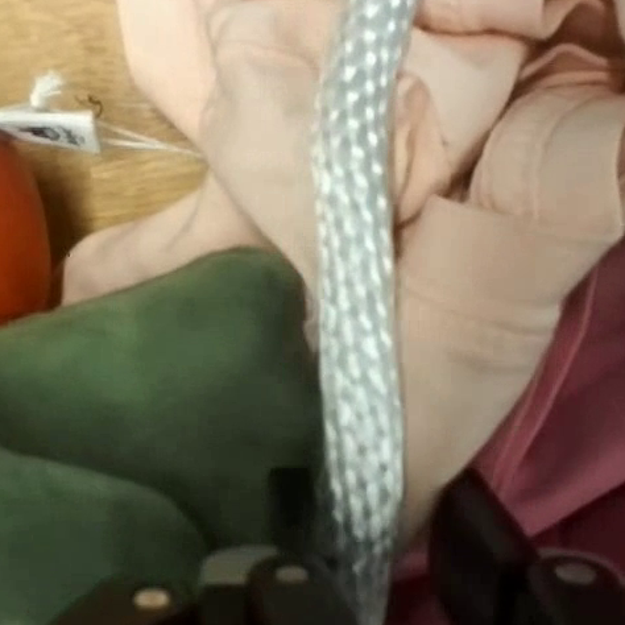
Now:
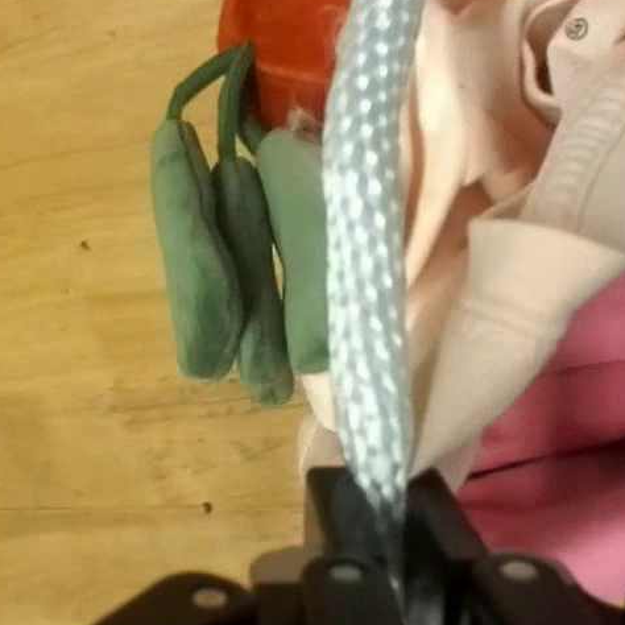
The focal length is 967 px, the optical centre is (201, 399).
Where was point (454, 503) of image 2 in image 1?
on the gripper
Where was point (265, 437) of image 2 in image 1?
out of view
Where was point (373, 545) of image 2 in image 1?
on the gripper
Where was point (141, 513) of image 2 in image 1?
out of view
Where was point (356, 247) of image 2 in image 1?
moved
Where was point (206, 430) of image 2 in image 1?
out of view
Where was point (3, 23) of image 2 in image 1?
out of view
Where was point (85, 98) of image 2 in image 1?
out of view
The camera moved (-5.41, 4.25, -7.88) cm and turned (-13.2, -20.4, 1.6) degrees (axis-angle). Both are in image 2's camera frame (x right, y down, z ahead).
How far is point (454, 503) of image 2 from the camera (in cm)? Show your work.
In image 1: it moves with the camera, so can't triangulate
Depth: about 15.2 cm
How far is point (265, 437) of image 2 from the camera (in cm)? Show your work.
In image 1: out of view, so can't triangulate
Depth: about 45.5 cm
